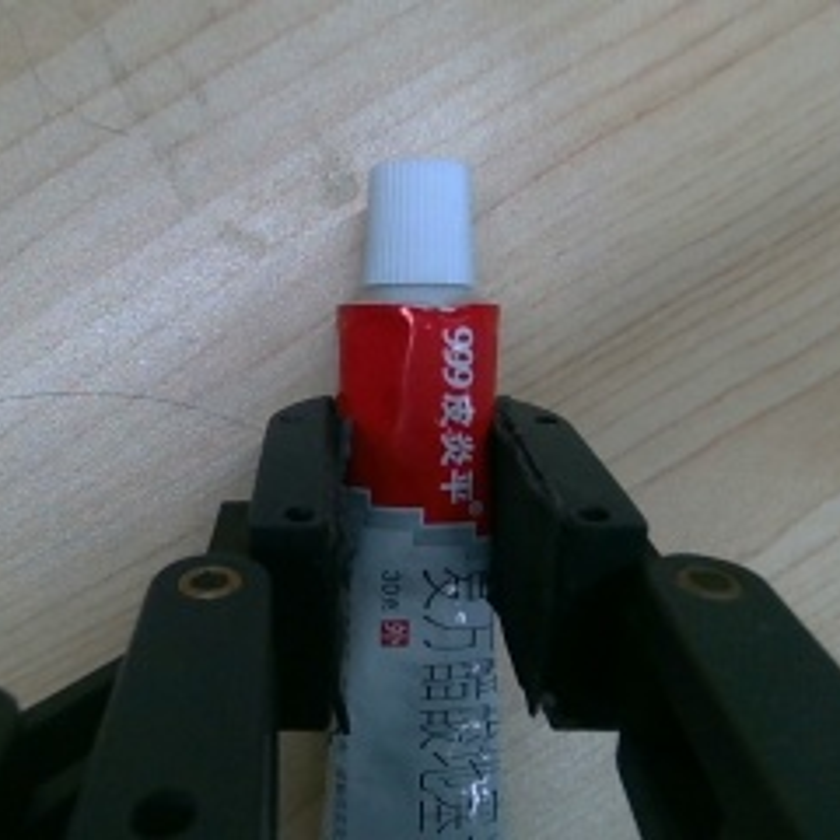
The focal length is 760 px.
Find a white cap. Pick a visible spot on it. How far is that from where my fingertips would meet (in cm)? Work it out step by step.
Where the fingertips would meet: at (397, 470), depth: about 11.4 cm
White cap: at (418, 222), depth: about 8.9 cm
Ahead = object depth - fingertip depth = 8.9 - 11.4 = -2.5 cm
Right of the fingertips: about 0.0 cm
Down from the fingertips: about -3.1 cm
Straight-line distance = sqrt(ahead^2 + right^2 + down^2) = sqrt((-2.5)^2 + 0.0^2 + (-3.1)^2) = 4.0 cm
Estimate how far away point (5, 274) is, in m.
0.112
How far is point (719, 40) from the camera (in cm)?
11.5
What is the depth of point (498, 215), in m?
0.115
